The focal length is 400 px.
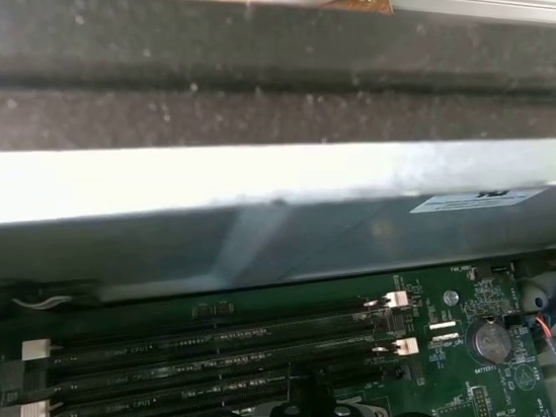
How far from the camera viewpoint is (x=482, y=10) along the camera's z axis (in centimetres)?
30.6

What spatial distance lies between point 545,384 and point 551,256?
66 millimetres

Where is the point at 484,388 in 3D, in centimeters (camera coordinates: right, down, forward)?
(10.1, 8.8, 18.9)

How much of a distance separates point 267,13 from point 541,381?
0.776 feet

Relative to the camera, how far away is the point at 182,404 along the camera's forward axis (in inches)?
6.14

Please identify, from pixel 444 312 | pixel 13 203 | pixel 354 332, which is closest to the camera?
pixel 13 203

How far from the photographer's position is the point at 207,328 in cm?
16.8

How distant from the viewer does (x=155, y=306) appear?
0.17 meters

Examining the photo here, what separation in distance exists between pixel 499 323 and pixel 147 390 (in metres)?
0.17

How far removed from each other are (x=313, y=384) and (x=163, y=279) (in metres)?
0.07

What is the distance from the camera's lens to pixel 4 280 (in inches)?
4.86

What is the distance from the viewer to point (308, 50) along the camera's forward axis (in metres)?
0.04

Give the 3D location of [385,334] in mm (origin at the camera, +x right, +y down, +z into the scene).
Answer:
(48, 57, 177)

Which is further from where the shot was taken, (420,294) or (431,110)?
(420,294)

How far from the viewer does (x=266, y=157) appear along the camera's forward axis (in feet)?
0.11

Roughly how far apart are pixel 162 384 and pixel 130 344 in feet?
0.07

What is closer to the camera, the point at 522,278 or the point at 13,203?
the point at 13,203

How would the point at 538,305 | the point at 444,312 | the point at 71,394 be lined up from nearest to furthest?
1. the point at 71,394
2. the point at 444,312
3. the point at 538,305

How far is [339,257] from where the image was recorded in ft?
0.49

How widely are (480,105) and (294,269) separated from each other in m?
0.12

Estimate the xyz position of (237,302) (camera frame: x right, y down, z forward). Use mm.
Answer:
(-18, 41, 174)

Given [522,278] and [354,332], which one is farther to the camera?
[522,278]

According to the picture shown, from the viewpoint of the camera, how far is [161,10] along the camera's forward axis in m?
0.03
